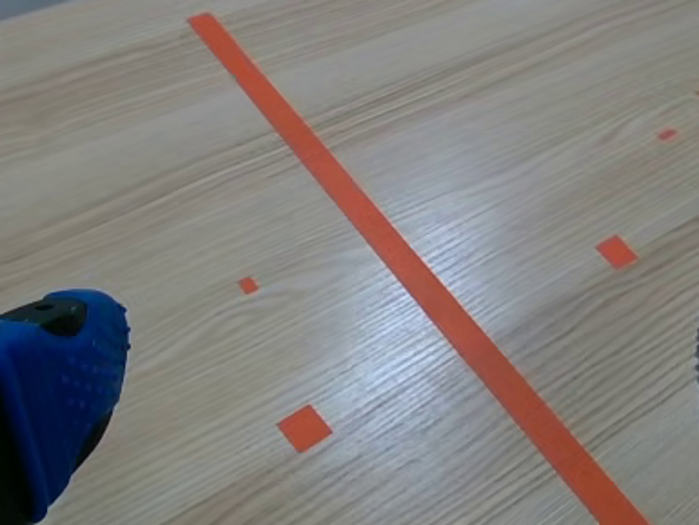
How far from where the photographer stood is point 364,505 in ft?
1.062

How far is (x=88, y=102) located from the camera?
1.552 feet

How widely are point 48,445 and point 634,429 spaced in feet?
1.059

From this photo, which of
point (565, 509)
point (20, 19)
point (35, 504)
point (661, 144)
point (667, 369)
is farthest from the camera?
point (20, 19)

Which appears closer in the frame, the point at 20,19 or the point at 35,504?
the point at 35,504

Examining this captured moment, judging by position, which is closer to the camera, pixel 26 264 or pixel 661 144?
pixel 26 264

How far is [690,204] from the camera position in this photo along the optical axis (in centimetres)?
45.0

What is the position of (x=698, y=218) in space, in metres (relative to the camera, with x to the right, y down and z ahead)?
(0.218, -0.027, 0.443)

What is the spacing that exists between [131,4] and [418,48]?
216 mm

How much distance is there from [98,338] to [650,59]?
53.4 cm

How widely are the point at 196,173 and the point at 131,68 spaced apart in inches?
4.38

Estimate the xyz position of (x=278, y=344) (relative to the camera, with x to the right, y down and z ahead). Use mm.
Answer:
(-37, 43, 372)

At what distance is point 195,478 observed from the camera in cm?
32.7

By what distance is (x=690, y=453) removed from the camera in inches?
13.66

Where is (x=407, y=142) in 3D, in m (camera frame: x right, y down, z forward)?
(0.038, -0.078, 0.469)

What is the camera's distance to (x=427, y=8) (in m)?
0.561

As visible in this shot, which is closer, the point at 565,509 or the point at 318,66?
the point at 565,509

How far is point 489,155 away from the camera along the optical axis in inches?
18.35

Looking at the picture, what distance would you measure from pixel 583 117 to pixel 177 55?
0.939ft

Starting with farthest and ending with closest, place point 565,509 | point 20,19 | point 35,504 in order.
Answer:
point 20,19, point 565,509, point 35,504

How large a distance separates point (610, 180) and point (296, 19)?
0.846 ft

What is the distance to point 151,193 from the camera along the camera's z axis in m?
0.430

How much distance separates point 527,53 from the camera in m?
0.533
